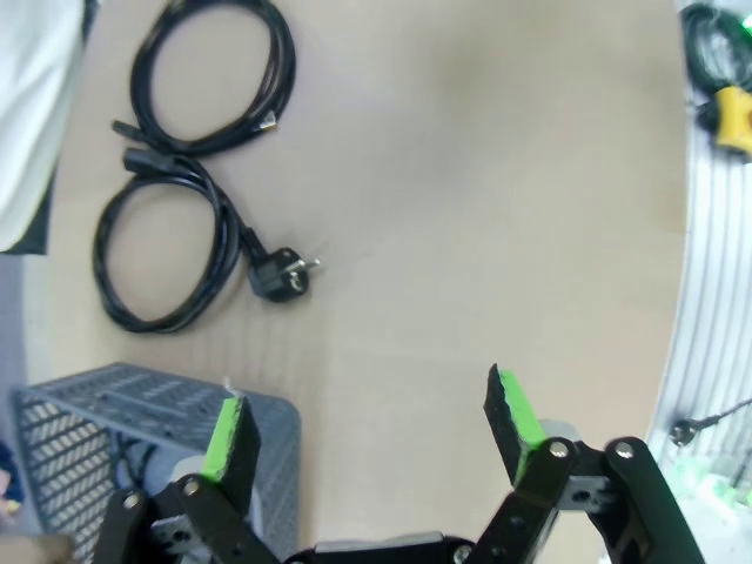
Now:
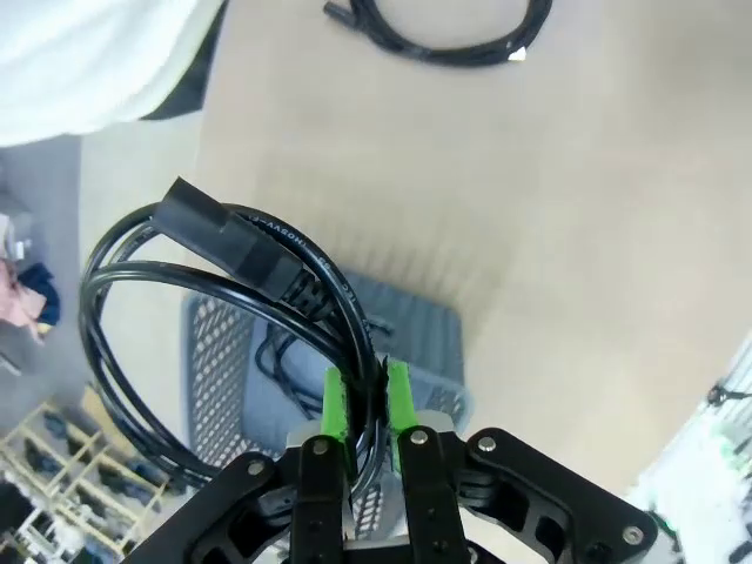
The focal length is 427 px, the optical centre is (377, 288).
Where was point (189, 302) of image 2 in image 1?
[11, 399]
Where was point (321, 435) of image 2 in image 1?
on the gripper
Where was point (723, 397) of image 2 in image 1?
[692, 430]
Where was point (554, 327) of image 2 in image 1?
[404, 396]
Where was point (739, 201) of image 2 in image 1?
[588, 177]
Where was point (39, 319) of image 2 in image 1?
[6, 495]
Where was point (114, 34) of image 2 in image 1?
out of view
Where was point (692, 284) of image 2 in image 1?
[566, 295]
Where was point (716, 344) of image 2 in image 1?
[634, 359]
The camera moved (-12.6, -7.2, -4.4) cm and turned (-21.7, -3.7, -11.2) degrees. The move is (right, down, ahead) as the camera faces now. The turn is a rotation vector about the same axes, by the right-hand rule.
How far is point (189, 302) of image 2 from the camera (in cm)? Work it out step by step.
Same point in image 1: (11, 399)
Lens distortion: too large to triangulate
Estimated depth ~ 29.6 cm
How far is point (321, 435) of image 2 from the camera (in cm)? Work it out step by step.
Same point in image 1: it moves with the camera, so can't triangulate
Estimated depth ~ 11.1 cm
